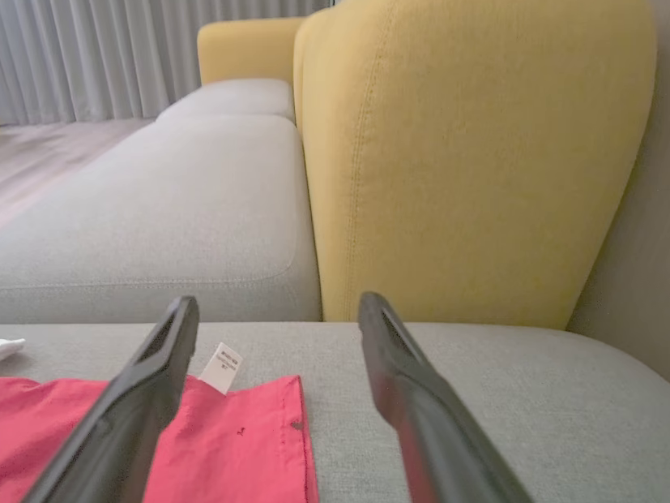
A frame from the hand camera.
**Question:** Is the camera more than 920 millimetres away from pixel x=490, y=189?
**Answer:** no

**Question:** Is the camera more than 100 millimetres away from pixel x=18, y=468?
**Answer:** yes

**Question:** Is the camera more than 1000 millimetres away from pixel x=315, y=258?
**Answer:** no

**Question:** Is the camera more than 1000 millimetres away from pixel x=125, y=87?
**Answer:** yes

**Question:** Is the camera more than 2500 millimetres away from pixel x=146, y=83?
**Answer:** yes

**Question:** Is the camera more than 300 millimetres away from pixel x=522, y=303?
**Answer:** yes

**Question:** In the actual world, pixel x=315, y=258 is how far from pixel x=336, y=438? Answer in millimeters. Leave out the unit.
**Answer:** 388

